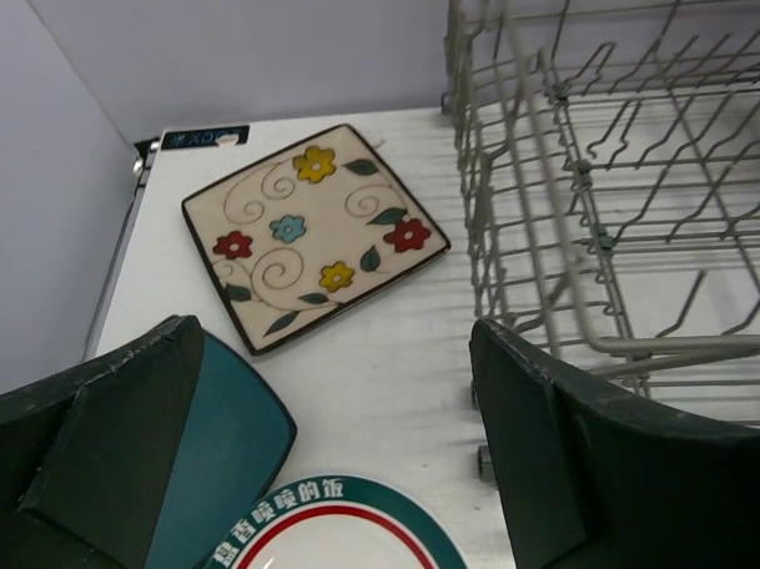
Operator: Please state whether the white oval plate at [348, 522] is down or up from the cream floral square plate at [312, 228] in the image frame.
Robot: Down
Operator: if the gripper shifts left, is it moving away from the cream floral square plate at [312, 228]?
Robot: No
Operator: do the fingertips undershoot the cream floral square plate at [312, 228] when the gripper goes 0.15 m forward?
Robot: Yes
